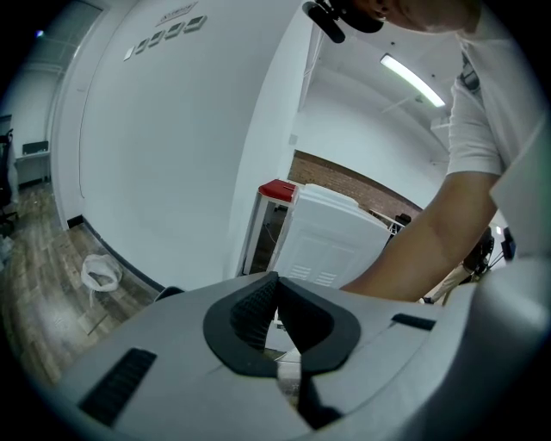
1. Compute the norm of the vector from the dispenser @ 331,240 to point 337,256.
0.051 m.
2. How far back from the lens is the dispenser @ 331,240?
0.304 m.
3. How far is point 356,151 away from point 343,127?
0.567 m.
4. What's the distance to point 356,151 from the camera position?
2.272 m.
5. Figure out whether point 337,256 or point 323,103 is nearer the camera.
Point 337,256.
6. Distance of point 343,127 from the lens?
2.145 m.
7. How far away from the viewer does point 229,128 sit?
0.317 m.
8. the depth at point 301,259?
0.327 m.
